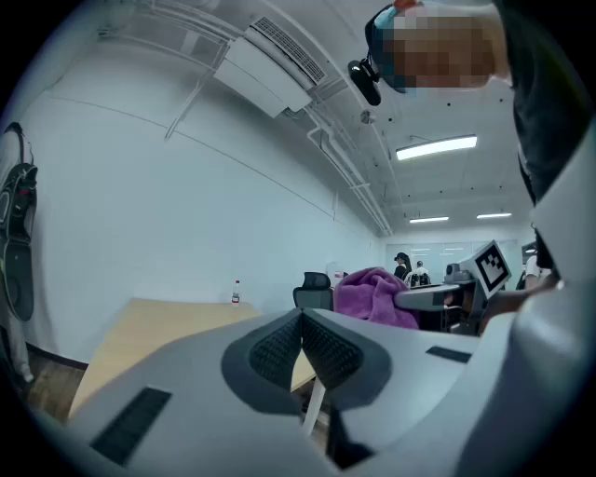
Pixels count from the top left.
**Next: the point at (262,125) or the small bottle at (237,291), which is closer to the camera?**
small bottle at (237,291)

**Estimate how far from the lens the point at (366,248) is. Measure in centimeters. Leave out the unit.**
378.4

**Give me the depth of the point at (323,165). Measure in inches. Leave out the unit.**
97.7

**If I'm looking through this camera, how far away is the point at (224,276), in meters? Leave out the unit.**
1.197

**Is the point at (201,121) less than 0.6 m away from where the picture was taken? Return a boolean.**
False

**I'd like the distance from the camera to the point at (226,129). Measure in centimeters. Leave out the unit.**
120.9

